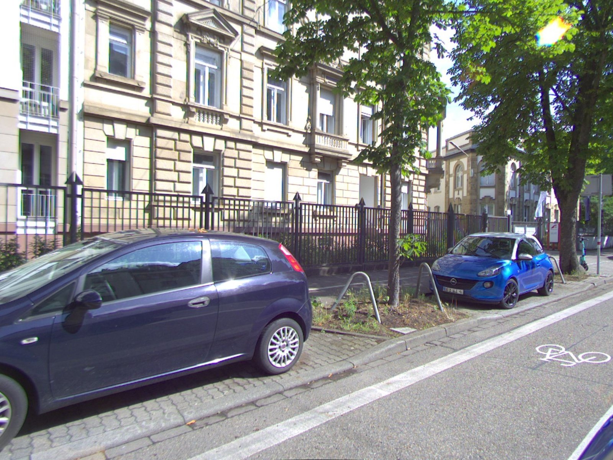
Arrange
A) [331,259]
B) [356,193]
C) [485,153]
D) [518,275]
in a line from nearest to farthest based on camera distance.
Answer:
[518,275]
[331,259]
[485,153]
[356,193]

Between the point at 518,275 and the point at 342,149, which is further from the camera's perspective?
the point at 342,149

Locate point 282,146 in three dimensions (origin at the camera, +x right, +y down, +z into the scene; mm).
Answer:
(-1036, -3570, 16864)

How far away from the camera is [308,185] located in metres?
18.0

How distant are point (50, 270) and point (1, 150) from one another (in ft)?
31.3

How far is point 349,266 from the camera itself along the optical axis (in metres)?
11.4

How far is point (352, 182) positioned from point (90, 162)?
11.9 metres

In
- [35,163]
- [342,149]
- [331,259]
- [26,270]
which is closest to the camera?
[26,270]

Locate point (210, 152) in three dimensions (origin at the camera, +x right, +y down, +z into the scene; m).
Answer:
(-3.74, -2.93, 15.06)

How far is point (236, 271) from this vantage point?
4.43m

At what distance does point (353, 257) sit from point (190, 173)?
8.42 meters

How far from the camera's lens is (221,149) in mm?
14995

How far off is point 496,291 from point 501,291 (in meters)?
0.10

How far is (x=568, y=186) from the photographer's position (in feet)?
38.1

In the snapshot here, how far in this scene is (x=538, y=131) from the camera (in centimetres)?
1443

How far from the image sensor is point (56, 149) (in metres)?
12.3

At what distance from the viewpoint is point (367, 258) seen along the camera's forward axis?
1209cm

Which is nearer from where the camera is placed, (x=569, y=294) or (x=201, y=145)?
(x=569, y=294)

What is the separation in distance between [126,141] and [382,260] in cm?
956

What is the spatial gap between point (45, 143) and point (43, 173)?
8.61 ft

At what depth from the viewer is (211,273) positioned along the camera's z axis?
365 centimetres

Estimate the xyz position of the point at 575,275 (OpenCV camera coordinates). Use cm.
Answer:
(838, 135, 1156)
